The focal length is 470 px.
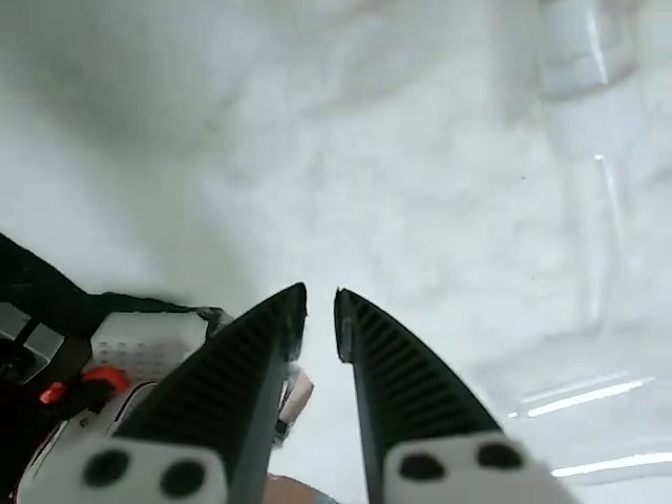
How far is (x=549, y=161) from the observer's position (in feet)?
0.478

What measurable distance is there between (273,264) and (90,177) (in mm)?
78

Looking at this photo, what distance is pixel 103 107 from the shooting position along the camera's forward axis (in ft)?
0.534

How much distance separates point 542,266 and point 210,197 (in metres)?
0.125

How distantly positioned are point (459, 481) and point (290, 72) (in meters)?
0.119

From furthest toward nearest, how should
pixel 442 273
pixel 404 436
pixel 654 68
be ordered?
pixel 442 273 → pixel 654 68 → pixel 404 436

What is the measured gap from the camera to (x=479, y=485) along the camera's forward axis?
72 millimetres

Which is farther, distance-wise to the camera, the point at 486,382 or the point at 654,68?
the point at 486,382

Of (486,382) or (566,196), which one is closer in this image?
(566,196)

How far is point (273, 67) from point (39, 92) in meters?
0.087

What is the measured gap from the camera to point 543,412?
0.226 m

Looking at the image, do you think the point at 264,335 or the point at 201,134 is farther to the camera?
the point at 201,134

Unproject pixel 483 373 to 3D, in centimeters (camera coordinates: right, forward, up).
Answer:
(6.3, 21.6, -5.5)

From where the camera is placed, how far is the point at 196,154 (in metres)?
0.168

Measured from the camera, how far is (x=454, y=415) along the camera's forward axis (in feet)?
0.291

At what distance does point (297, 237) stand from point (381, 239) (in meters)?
0.033

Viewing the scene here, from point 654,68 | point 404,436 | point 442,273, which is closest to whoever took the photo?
point 404,436

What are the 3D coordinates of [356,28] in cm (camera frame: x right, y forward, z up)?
(0.3, 13.2, 6.2)

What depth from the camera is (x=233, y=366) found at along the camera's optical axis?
10.2 centimetres

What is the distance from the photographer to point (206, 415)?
0.088 meters

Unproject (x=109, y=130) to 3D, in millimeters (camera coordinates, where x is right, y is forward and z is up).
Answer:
(-83, 168, 43)

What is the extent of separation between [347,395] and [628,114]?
0.595 ft

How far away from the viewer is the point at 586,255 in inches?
6.49
